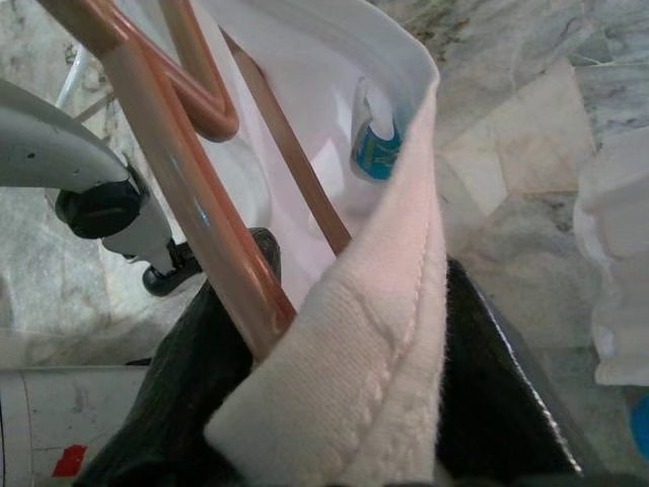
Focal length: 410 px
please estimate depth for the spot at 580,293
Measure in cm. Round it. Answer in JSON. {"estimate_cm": 75}
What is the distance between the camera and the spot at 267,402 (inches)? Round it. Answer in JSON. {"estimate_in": 3}
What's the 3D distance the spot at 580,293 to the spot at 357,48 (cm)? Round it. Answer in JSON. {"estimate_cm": 81}
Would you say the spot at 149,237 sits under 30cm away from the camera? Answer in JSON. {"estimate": false}
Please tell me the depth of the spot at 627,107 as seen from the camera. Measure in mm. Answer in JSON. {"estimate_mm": 877}
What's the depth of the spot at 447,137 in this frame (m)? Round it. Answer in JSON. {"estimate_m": 0.86}
